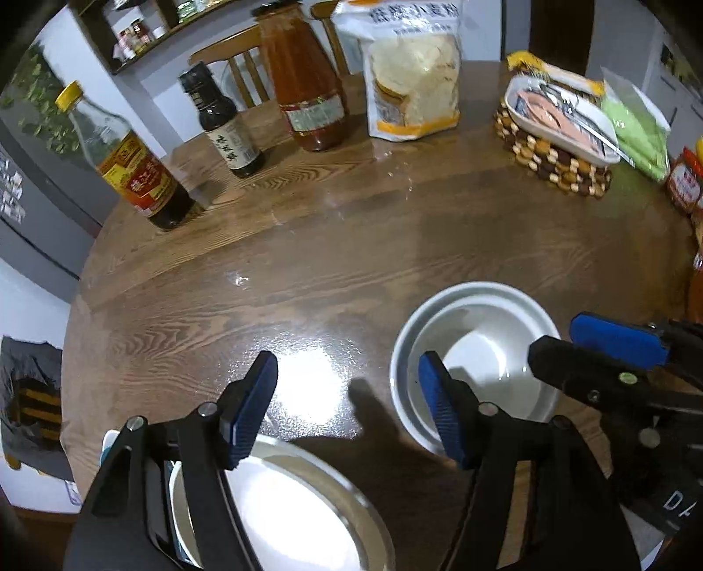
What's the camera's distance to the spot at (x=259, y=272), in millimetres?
Approx. 230 mm.
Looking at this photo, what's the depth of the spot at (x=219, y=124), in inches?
Approx. 8.7 in.
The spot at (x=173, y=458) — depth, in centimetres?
Approx. 6.1 cm.
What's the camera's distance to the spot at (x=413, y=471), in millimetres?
Approx. 142 mm.
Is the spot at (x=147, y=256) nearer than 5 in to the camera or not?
No.
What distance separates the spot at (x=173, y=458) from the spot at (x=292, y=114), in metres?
Approx. 0.292 m.
